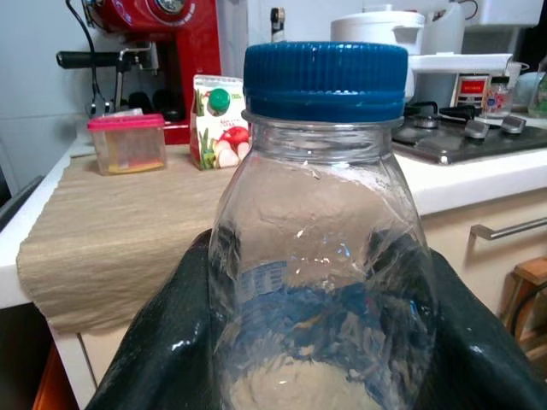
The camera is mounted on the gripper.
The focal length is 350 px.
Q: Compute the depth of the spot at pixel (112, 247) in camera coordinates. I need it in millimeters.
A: 269
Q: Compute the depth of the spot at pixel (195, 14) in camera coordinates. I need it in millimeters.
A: 534
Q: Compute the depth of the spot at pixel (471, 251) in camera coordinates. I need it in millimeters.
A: 476
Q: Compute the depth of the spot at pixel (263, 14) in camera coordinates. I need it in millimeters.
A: 785
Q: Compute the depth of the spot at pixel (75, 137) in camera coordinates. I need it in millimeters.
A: 732
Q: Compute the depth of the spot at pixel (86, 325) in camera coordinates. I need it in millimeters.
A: 284
